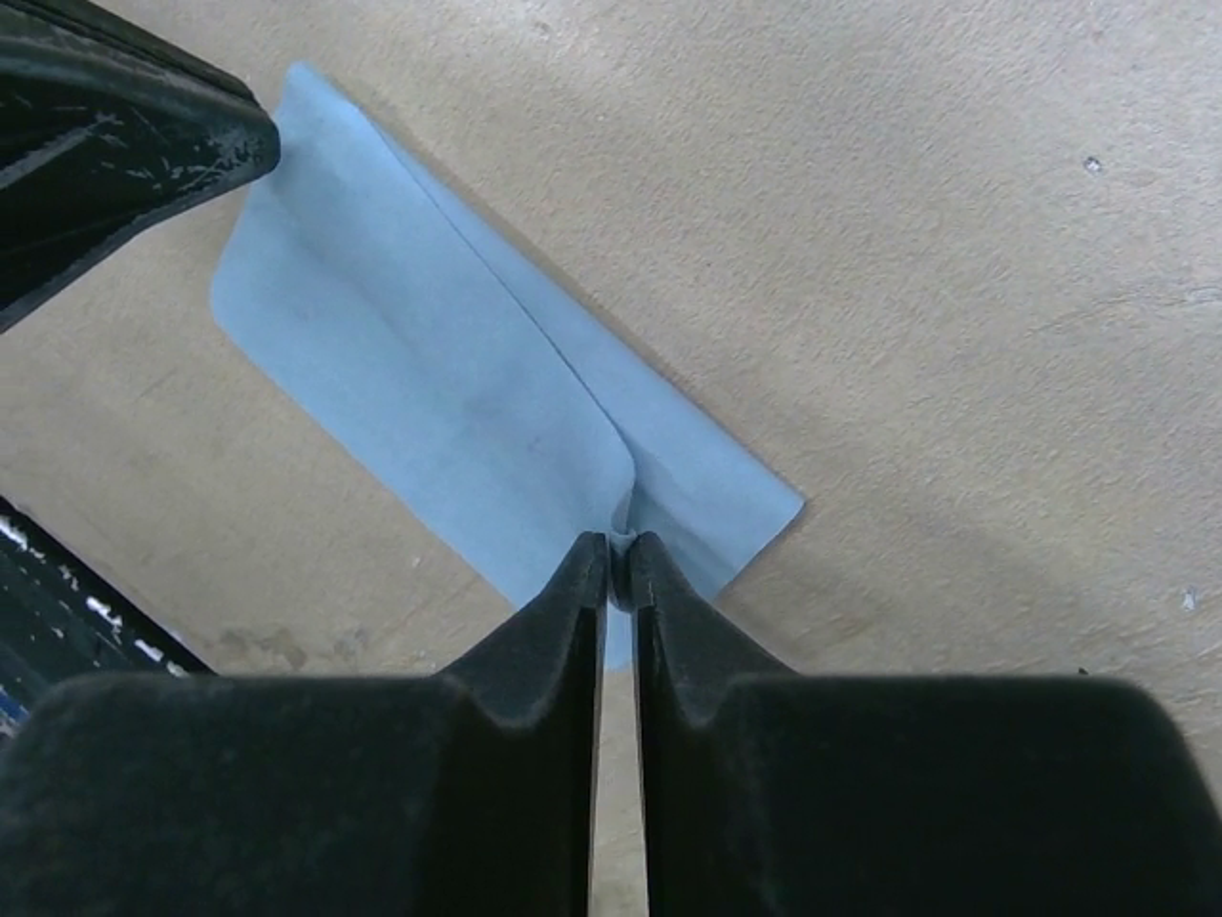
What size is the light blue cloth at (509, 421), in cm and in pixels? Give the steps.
True span ≈ 13.9 cm
Edge pixels: (250, 194), (710, 596)
Span in the image = √((710 - 250)² + (596 - 194)²) = 611 px
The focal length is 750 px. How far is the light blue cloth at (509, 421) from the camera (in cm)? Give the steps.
Distance from the camera = focal length × true span / span in the image = 750 × 13.9 / 611 = 17.1 cm
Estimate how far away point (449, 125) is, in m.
0.153
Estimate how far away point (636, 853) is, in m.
0.190
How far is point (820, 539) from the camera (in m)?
0.153
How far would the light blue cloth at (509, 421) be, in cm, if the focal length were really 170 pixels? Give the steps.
Distance from the camera = focal length × true span / span in the image = 170 × 13.9 / 611 = 3.9 cm
